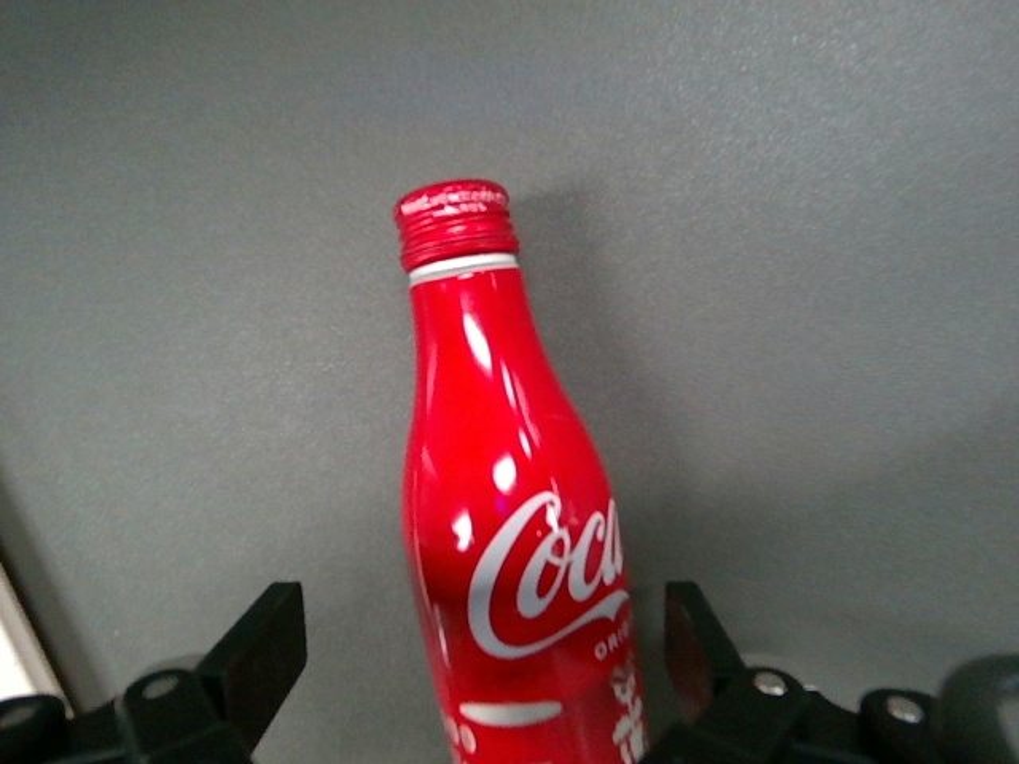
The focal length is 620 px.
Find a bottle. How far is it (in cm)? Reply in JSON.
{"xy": [511, 526], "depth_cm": 11.9}
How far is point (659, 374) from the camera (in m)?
0.164
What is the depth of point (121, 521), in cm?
20.0
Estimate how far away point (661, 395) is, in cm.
16.4
